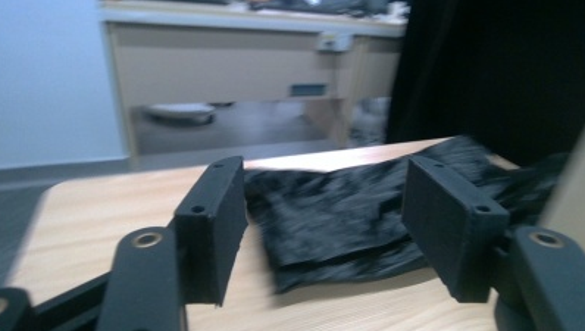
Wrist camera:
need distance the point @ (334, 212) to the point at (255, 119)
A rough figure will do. 1.9 m
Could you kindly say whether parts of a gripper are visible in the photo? Yes, gripper fingers are visible on both sides of the photo.
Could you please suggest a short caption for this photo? Dark crumpled cloth-like item on a table
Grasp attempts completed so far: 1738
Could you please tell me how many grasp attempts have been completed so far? So far, 1738 grasp attempts have been completed.
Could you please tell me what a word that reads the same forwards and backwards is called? A palindrome
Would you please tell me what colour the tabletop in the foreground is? The tabletop is a light wood colour.
